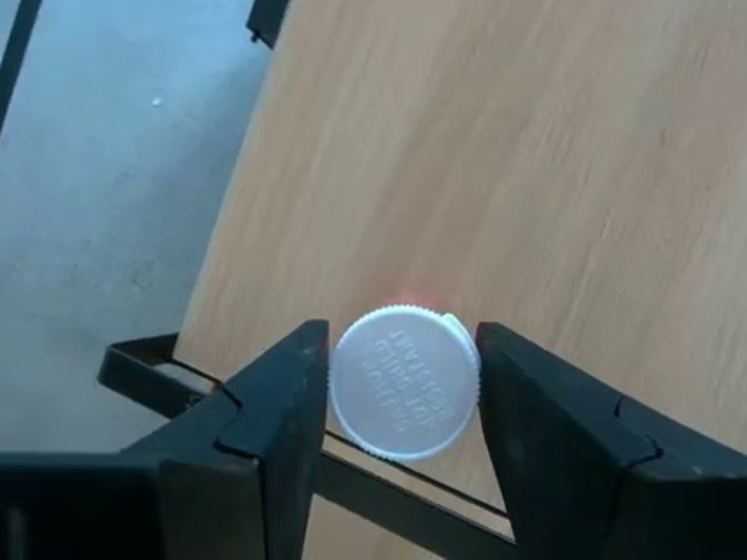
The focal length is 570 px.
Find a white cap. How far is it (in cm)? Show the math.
Pixel: (404, 370)
Endpoints: (404, 305), (404, 461)
Size in the image = 461 − 305 = 156 px
Actual size ≈ 2.8 cm
Distance from the camera = focal length × actual size / size in the image = 570 × 2.8 / 156 = 10.2 cm
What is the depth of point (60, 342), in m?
1.332
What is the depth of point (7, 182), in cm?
138.5
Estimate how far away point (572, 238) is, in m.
0.153
